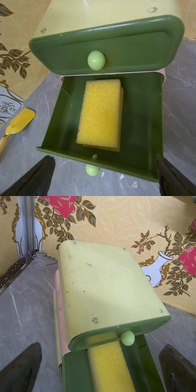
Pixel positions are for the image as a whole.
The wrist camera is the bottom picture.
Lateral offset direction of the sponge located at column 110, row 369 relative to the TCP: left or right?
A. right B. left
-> A
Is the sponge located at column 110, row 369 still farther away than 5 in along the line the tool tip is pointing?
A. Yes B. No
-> B
